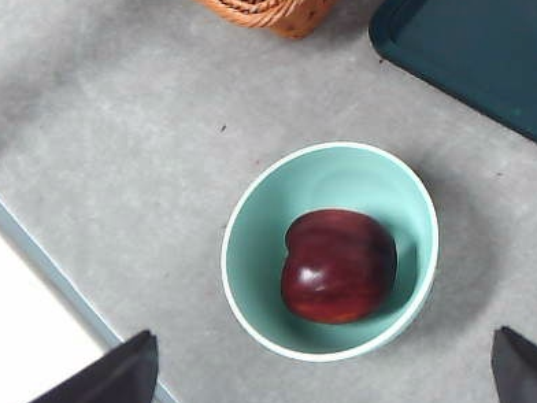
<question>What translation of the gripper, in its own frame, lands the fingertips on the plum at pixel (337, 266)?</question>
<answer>0.6 centimetres right; 7.6 centimetres down; 18.3 centimetres forward.</answer>
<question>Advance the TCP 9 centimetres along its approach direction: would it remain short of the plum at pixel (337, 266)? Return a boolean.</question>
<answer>True</answer>
